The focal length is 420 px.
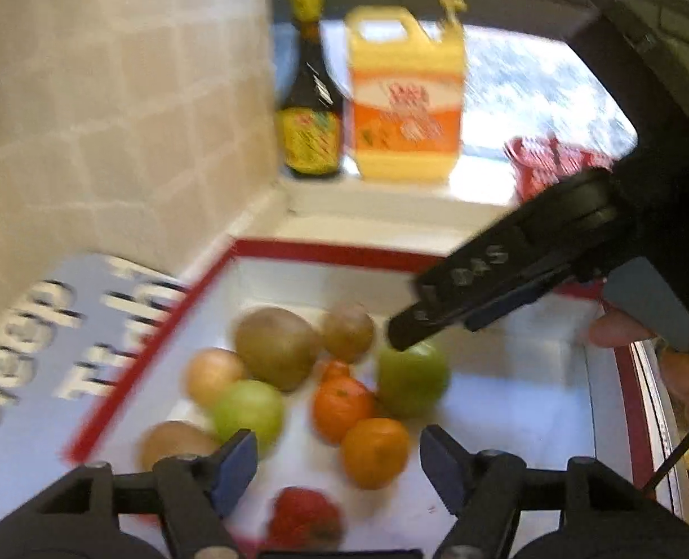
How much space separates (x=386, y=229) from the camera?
51.8 cm

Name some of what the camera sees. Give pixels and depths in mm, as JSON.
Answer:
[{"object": "red-rimmed box", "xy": [150, 345], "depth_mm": 250}, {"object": "orange", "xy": [374, 452], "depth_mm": 201}, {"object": "red fruit", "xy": [303, 517], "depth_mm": 174}]

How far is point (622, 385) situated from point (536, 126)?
44.4 centimetres

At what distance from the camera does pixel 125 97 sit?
0.885ft

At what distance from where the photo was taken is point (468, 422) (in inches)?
9.86

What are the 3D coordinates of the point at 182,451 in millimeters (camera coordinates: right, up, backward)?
(-86, -89, -197)

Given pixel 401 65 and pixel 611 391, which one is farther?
pixel 401 65

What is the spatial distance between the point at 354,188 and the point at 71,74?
35.7 cm

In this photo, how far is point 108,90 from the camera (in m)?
0.263

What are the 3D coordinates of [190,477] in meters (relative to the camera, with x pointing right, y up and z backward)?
(-0.035, -0.043, -0.082)

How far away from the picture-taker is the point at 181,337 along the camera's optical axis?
281mm

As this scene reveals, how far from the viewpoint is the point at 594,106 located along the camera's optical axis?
0.485 metres

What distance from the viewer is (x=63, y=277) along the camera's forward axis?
34.8 centimetres

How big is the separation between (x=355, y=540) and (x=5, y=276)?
42.1 centimetres

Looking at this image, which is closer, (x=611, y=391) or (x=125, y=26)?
(x=611, y=391)

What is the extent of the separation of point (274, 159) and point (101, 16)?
30.7cm

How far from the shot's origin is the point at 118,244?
0.355 metres
